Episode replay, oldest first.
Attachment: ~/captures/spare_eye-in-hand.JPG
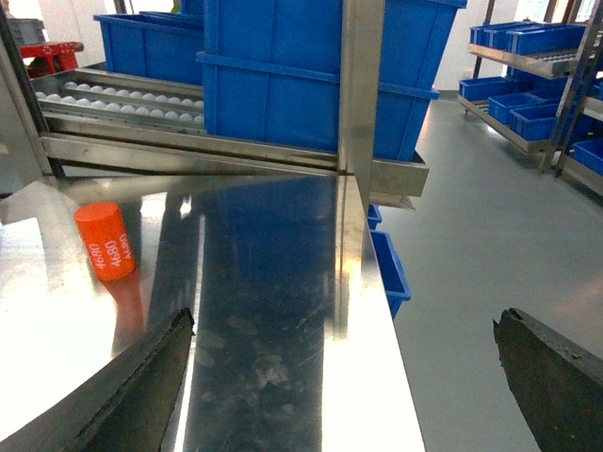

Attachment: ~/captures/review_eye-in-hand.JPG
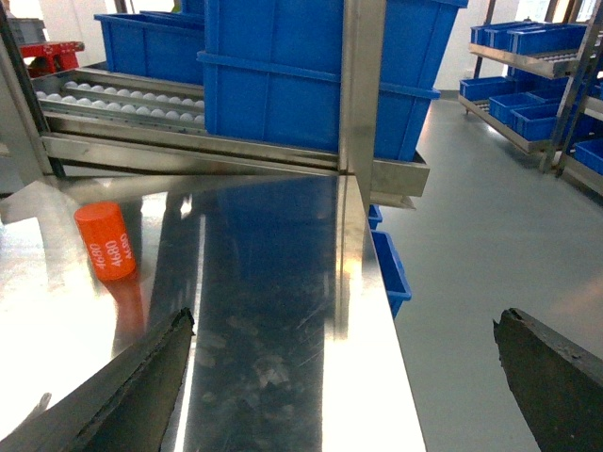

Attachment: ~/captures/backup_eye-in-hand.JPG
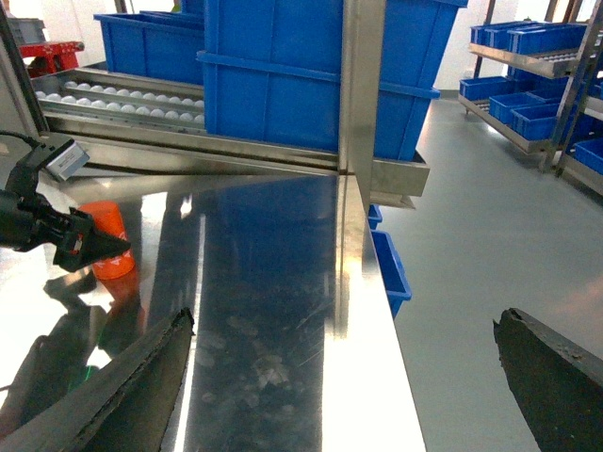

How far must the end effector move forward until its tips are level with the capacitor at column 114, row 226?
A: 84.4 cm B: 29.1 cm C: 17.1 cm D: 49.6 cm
B

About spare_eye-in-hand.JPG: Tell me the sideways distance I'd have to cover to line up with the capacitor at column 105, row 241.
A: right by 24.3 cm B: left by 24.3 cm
B

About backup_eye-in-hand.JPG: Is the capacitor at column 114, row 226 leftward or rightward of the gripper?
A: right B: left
B

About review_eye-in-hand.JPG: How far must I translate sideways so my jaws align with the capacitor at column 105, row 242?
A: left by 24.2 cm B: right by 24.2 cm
A

